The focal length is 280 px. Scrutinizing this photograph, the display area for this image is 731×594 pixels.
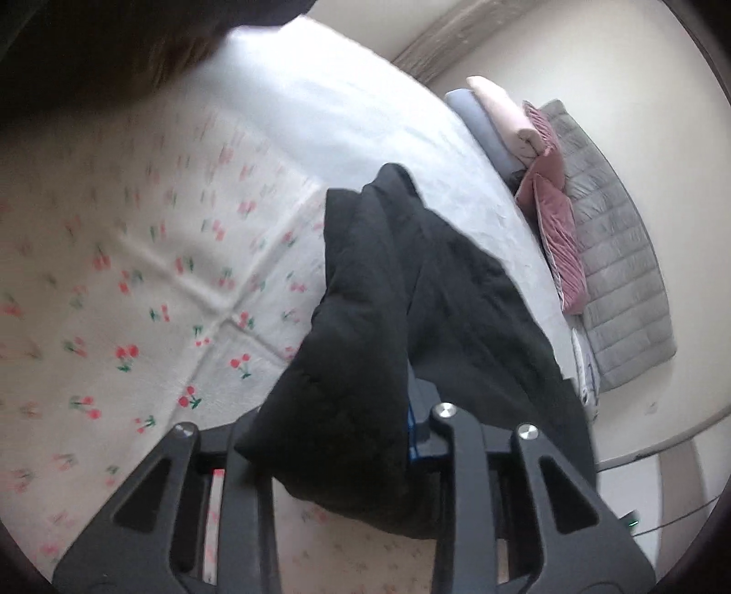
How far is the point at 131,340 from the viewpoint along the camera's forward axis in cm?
11.2

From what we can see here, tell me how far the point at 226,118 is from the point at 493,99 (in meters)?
1.239

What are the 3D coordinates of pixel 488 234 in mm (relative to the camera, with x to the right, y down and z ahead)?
(288, -123, 559)

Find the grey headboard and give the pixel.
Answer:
(612,256)

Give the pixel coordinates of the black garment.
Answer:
(411, 292)

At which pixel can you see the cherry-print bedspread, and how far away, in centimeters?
[136, 283], 12.4 centimeters

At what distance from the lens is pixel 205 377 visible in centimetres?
13.3

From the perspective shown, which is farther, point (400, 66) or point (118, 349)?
point (400, 66)

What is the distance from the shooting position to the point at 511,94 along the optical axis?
1290 millimetres

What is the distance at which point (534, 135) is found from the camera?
34.07 inches

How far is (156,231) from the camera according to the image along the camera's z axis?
141mm

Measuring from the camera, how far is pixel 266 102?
0.262m

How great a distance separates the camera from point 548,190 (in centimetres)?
97.6

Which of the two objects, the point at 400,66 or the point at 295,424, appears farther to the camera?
the point at 400,66

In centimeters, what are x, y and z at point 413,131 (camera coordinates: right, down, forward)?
(12.5, -34.8, 53.8)

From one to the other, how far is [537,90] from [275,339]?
79.93 inches

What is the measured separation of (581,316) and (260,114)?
1.581 m

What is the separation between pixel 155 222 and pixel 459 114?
139.3 centimetres

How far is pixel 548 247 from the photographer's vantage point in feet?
3.221

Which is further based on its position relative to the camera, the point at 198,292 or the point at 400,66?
the point at 400,66
